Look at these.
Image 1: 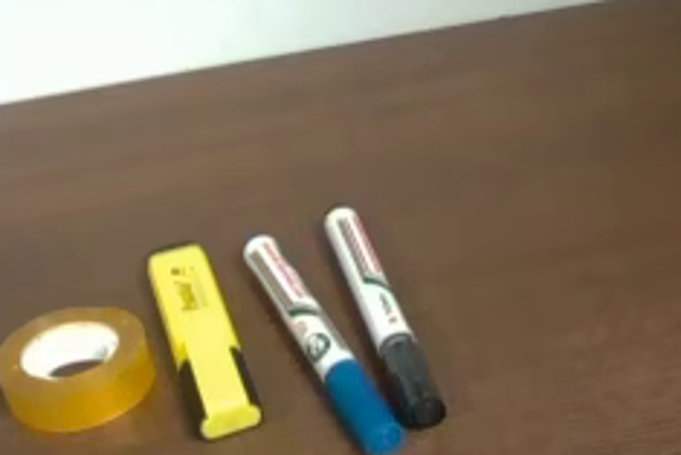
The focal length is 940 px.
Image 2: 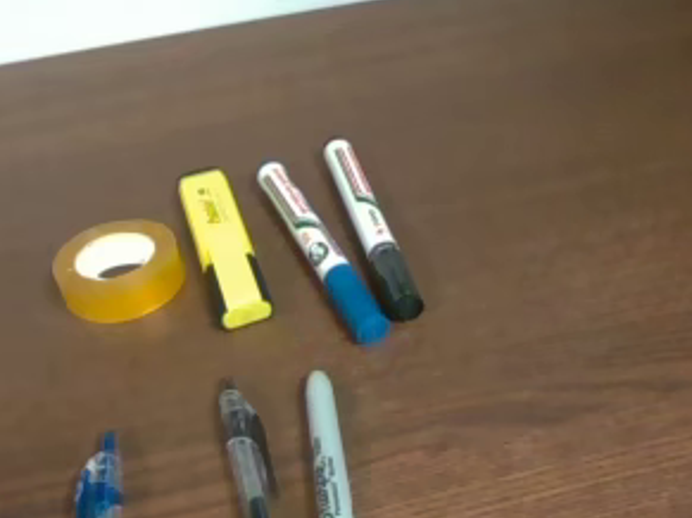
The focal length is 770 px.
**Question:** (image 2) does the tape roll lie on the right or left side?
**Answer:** left

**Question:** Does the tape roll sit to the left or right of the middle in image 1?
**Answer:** left

